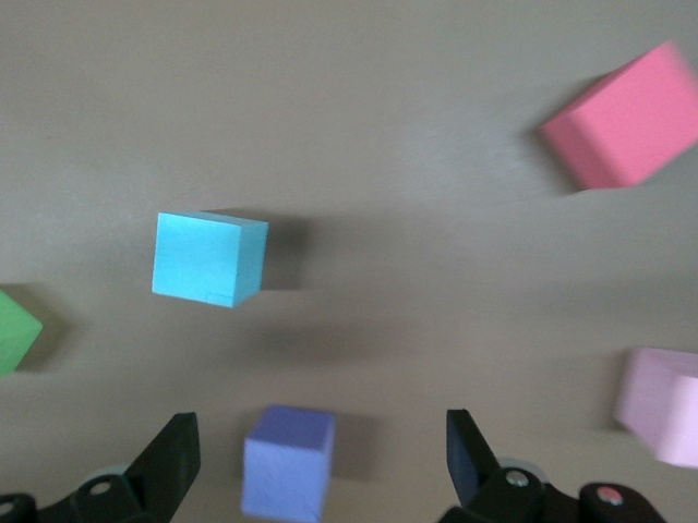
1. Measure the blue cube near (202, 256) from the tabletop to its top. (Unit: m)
0.060 metres
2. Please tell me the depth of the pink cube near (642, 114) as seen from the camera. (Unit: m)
0.249 metres
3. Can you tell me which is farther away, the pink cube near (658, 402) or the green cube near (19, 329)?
the green cube
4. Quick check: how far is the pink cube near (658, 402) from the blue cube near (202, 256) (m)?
0.334 metres
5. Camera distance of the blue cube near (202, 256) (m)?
0.296 metres
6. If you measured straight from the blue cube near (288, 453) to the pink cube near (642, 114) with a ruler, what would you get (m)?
0.317 metres
